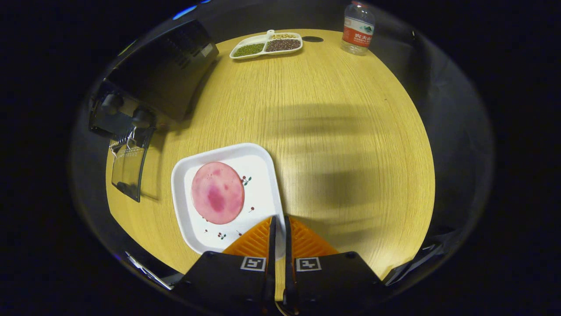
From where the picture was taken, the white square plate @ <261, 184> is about 15.4 centimeters away.
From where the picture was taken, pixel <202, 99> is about 20.8 centimeters away.
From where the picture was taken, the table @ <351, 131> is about 15.4 centimeters away.
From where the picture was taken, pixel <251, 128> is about 17.4 centimeters away.
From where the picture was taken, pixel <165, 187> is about 17.2 centimeters away.
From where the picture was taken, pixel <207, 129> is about 18.6 centimeters away.
